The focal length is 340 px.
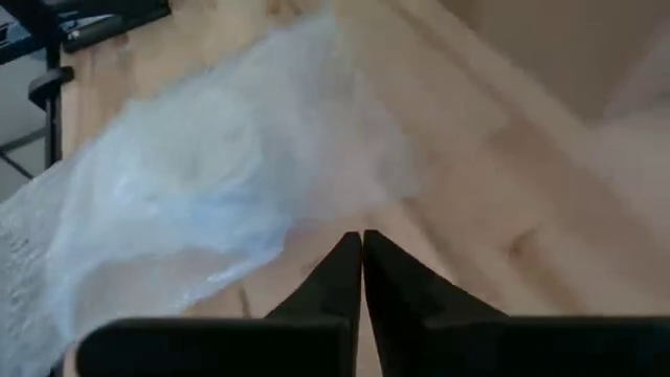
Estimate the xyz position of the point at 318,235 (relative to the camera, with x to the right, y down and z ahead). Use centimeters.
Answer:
(-1.2, 3.6, 26.8)

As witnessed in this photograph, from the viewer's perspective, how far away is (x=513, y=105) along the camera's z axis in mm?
299

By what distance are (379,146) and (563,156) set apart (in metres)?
0.146

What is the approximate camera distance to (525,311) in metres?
0.218

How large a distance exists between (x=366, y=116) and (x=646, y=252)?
9.00 inches

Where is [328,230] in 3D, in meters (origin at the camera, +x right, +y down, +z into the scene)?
(-0.004, 0.033, 0.268)

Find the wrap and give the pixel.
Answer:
(209, 157)

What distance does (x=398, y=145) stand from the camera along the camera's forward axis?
0.298 m

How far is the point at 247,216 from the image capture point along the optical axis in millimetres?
286

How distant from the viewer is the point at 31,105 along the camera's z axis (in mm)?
431

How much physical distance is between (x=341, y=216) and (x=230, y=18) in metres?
0.330

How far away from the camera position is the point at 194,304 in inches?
10.09

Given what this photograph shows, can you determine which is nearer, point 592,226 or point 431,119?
point 592,226

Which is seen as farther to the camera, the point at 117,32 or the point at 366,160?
the point at 117,32

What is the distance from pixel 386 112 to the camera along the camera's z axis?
0.319m

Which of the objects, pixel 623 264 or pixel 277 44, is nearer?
pixel 623 264

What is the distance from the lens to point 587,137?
271 millimetres

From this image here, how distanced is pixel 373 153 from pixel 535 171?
12.9 centimetres
